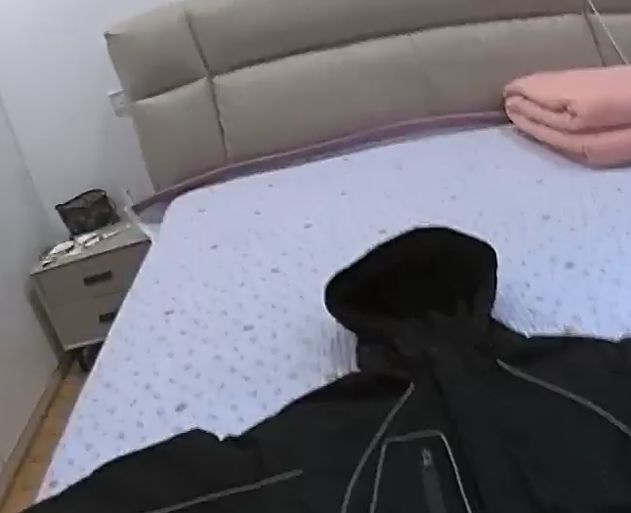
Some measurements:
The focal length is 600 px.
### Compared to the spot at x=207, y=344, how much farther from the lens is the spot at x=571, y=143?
roughly 0.5 m

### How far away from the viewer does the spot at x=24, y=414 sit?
roughly 1.8 m

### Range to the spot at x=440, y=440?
roughly 0.7 m

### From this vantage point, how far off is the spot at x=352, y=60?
roughly 2.0 m

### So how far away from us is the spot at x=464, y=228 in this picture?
roughly 1.2 m

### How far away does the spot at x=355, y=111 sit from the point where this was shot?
roughly 2.0 m

